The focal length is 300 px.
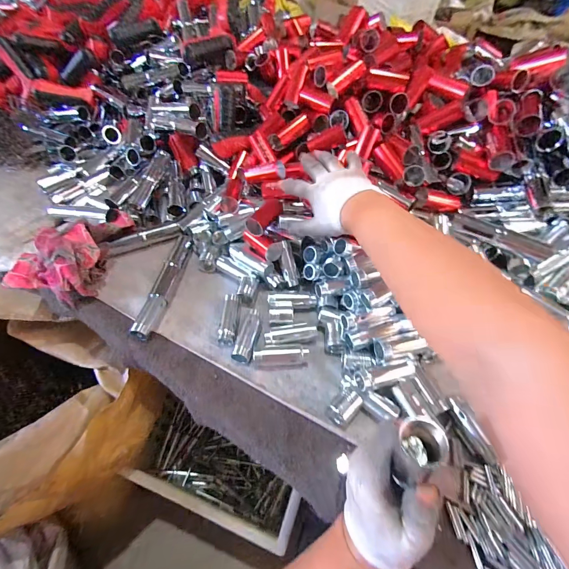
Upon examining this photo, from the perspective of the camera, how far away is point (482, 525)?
0.944 ft

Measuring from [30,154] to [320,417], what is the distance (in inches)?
30.81

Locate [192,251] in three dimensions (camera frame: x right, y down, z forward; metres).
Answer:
(-0.150, -0.054, 0.495)

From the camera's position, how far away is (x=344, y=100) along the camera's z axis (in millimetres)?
515

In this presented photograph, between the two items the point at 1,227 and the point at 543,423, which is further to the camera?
the point at 1,227

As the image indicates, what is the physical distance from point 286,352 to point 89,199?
0.478 m

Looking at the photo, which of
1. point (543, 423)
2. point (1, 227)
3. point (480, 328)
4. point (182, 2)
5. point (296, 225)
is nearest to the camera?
point (543, 423)

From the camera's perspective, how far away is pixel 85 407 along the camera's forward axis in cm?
50.0

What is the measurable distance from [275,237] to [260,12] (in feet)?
1.766

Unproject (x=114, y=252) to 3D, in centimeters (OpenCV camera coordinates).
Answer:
(-26.6, -5.1, 47.2)

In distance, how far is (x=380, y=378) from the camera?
0.350 meters

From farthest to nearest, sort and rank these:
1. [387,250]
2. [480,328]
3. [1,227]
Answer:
1. [1,227]
2. [387,250]
3. [480,328]

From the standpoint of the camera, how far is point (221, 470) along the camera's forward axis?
0.673 m

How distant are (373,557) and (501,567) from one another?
0.139 m

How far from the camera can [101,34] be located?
0.682m

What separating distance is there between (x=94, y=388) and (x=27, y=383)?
0.759 ft

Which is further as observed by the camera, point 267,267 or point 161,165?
point 161,165

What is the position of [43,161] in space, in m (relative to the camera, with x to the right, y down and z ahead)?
(-0.515, -0.263, 0.645)

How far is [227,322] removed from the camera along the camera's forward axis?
1.315 feet

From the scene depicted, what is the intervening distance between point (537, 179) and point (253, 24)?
643 millimetres

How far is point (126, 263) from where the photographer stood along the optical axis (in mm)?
484

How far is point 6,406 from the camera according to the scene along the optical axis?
604mm
